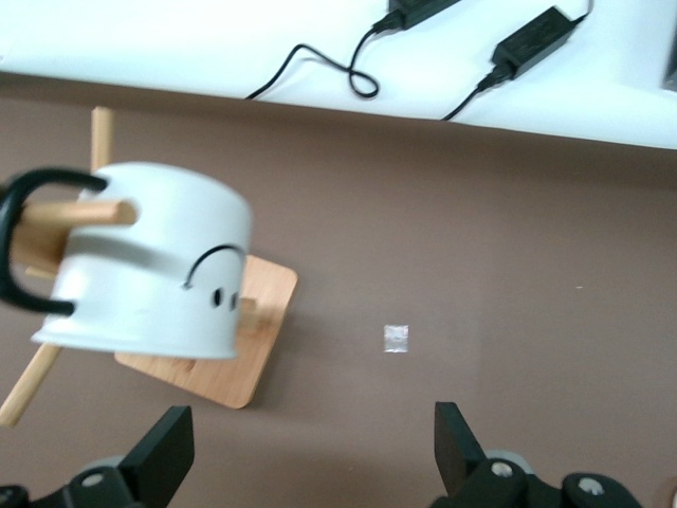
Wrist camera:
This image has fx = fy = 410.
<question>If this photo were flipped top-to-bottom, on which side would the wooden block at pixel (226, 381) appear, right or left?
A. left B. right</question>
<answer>A. left</answer>
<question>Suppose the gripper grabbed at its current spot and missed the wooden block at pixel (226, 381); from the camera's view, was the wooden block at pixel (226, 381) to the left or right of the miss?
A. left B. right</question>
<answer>A. left</answer>
